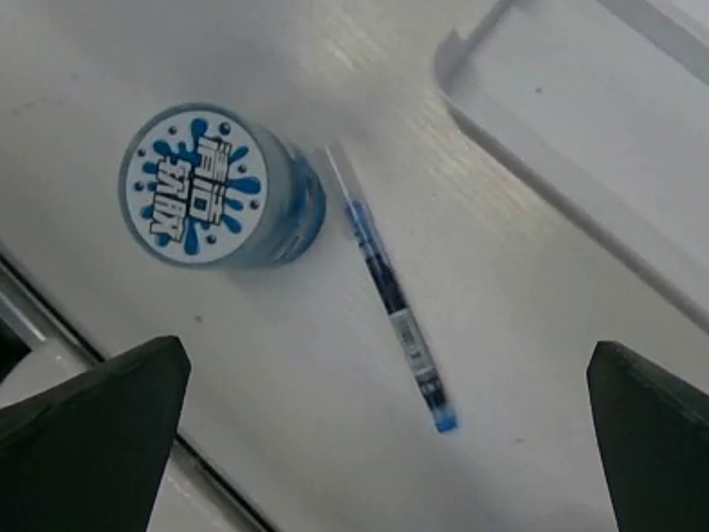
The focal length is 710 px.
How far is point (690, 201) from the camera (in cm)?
30.4
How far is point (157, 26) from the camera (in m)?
0.350
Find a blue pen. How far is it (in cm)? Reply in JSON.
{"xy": [356, 208], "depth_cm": 32.6}
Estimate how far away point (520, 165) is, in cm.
31.7
